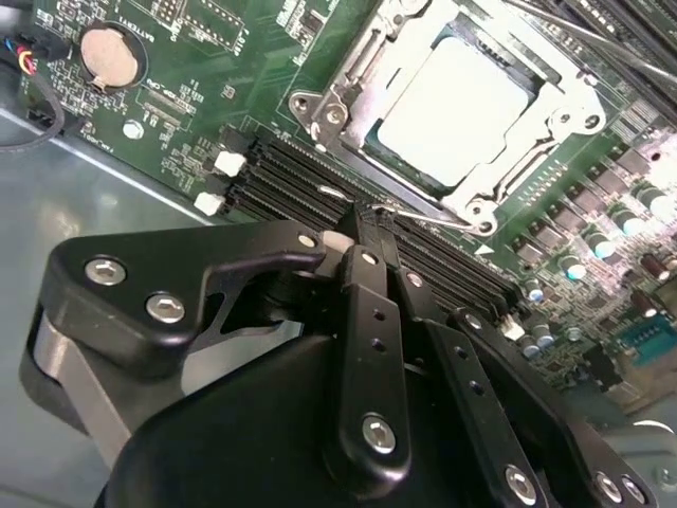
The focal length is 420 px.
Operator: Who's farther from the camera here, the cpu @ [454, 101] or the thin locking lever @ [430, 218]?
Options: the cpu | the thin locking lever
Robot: the thin locking lever
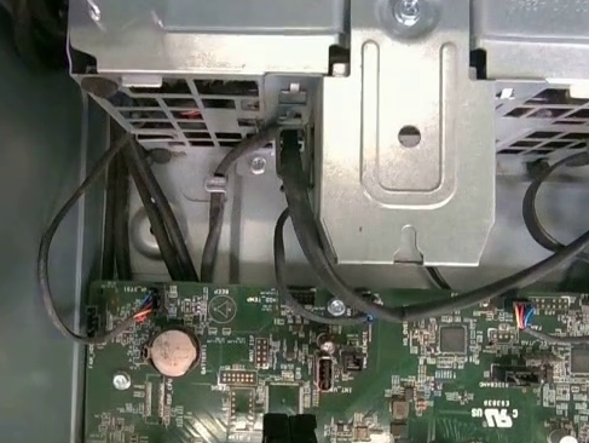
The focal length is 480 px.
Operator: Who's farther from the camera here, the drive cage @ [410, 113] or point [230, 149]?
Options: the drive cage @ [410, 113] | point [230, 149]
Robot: point [230, 149]
